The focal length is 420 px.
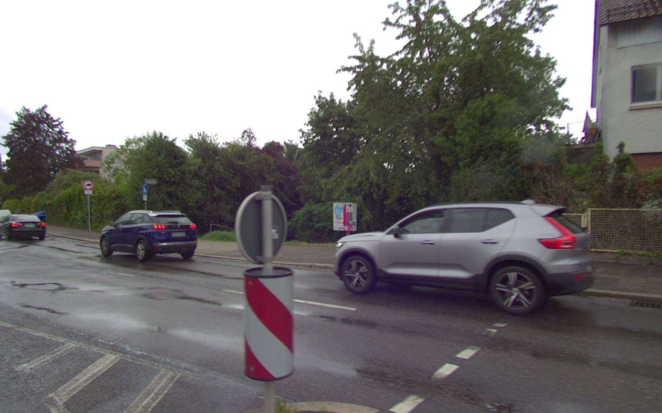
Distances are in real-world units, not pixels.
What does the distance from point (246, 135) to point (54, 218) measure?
64.7ft

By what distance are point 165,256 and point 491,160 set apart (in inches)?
397

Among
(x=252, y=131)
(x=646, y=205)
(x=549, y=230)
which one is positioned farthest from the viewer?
(x=252, y=131)

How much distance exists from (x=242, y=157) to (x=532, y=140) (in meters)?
24.6

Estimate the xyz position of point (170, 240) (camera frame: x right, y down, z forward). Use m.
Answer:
(-4.82, 0.99, 12.32)

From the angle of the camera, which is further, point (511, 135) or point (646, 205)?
point (511, 135)

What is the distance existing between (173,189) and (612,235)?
2431cm

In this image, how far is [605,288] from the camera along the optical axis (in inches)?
221

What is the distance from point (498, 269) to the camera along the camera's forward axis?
6.40 m

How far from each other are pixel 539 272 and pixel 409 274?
6.27ft

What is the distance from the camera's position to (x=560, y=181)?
464 inches

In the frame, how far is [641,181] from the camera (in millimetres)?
10329

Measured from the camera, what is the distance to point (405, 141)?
18.2 meters

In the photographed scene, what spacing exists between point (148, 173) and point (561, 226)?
78.5ft

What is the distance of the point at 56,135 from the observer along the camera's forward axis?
55564mm

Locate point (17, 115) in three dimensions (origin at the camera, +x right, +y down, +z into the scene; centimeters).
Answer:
(-4110, -1155, 5270)

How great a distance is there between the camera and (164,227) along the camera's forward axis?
12302 mm

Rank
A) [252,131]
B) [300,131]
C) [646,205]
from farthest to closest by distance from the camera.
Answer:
1. [252,131]
2. [300,131]
3. [646,205]

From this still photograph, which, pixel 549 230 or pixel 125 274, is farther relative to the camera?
pixel 125 274

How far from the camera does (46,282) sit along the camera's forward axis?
29.5 feet

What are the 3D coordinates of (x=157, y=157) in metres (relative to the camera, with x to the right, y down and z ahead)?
(-11.09, -3.06, 26.29)

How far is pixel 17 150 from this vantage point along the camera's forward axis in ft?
172

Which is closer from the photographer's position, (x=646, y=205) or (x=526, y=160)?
(x=646, y=205)
